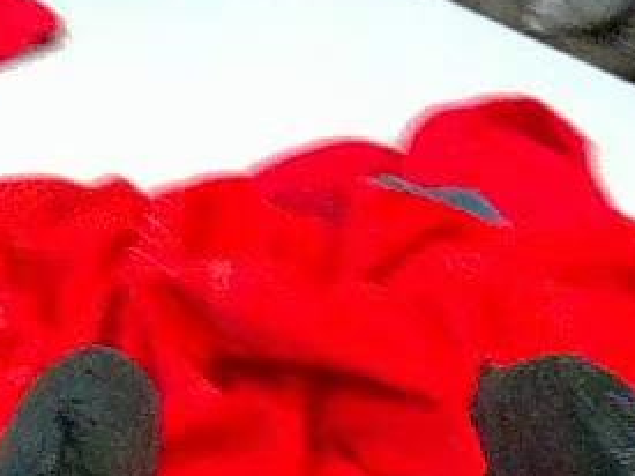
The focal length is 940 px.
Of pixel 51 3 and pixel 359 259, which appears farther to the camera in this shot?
pixel 51 3

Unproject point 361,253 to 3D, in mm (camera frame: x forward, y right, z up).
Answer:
(357, 16, -6)

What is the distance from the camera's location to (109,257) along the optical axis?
325 millimetres

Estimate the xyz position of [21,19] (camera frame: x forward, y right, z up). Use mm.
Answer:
(644, -205, 149)

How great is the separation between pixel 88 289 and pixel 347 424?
0.364ft

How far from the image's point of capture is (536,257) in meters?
0.37

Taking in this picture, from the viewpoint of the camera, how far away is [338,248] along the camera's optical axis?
1.190 ft

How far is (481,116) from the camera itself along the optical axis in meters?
0.57

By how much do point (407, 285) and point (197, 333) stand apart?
0.10m

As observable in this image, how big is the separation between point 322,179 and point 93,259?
8.76 inches

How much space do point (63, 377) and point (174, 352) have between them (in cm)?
18.3

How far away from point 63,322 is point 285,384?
89mm

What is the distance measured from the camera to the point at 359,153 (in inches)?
21.47

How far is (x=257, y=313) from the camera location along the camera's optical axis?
269 mm

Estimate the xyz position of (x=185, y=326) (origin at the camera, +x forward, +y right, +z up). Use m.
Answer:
(0.272, -0.039, -0.027)

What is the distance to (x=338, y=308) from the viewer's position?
0.918 feet

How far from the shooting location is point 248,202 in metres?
0.38

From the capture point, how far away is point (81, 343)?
29.2 cm

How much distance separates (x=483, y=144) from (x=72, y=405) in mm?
494
